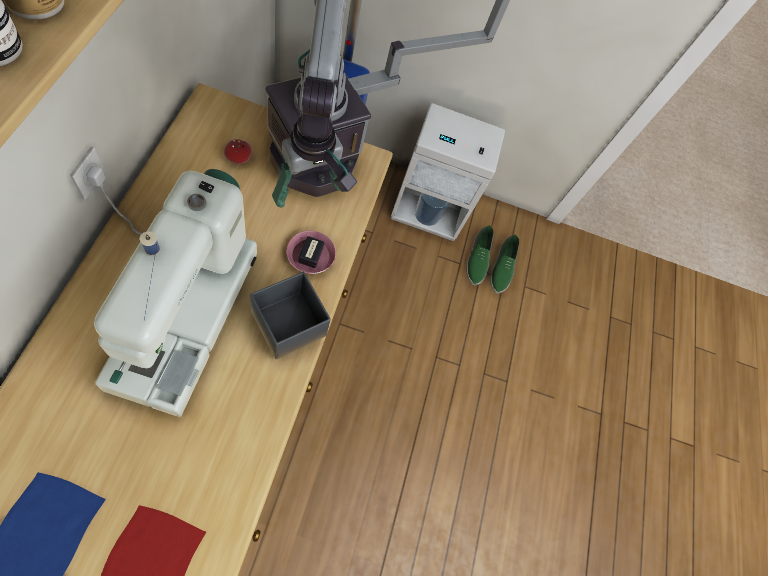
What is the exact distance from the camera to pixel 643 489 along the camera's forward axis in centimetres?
205.8

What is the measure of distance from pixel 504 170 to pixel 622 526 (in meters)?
1.47

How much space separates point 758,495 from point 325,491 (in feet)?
5.59

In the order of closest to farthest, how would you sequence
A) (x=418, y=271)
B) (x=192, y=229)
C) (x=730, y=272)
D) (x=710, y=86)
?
(x=192, y=229), (x=418, y=271), (x=730, y=272), (x=710, y=86)

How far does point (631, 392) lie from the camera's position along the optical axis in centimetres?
222.6

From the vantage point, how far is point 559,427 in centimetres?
210.2

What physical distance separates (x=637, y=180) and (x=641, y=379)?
1.07 meters

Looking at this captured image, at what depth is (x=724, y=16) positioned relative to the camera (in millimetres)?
1560

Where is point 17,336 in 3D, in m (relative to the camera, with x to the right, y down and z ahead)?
(-0.754, 0.100, 1.115)

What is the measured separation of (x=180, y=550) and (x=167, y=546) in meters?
0.03

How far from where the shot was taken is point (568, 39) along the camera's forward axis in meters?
1.77

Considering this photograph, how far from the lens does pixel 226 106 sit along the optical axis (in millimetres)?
1490

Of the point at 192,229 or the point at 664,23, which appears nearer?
the point at 192,229

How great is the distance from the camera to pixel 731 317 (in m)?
2.49

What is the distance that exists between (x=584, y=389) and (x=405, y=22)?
155.3 centimetres

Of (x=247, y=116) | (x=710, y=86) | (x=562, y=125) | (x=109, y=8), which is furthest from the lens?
(x=710, y=86)

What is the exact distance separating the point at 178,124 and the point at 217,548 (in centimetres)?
103.7

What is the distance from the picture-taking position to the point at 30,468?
1033 millimetres

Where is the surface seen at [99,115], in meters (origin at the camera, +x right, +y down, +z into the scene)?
(-0.594, -0.360, 1.131)

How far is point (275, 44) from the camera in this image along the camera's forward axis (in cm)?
211.8

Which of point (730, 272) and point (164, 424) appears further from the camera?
point (730, 272)

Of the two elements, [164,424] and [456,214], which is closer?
[164,424]

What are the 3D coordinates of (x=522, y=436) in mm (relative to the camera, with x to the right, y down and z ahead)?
(526, 564, 2059)
